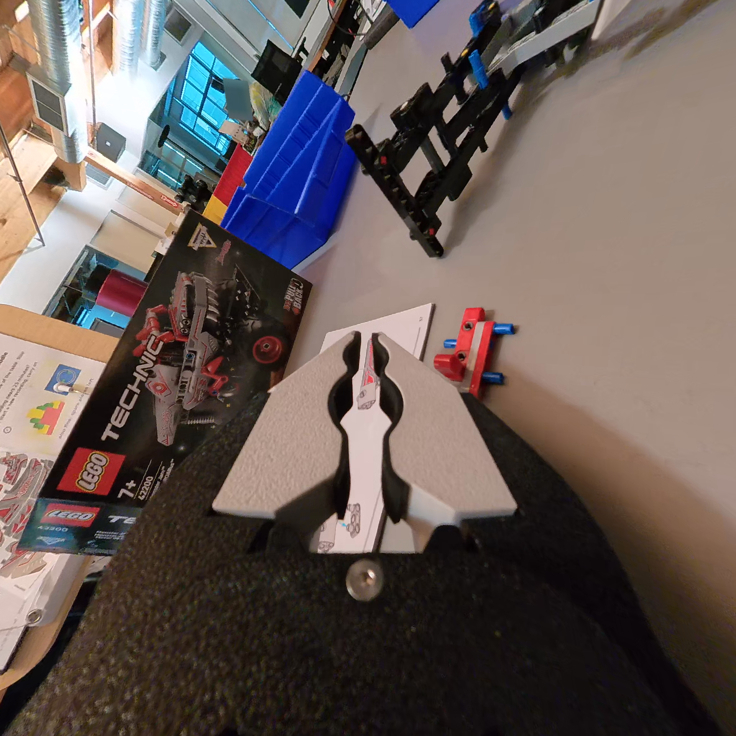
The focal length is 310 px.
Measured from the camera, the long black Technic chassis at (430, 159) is 0.184 metres away.
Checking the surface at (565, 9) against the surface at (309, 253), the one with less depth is the surface at (565, 9).
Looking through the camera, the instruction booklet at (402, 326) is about 0.205 metres away.
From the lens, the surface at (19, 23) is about 3.471 metres away.
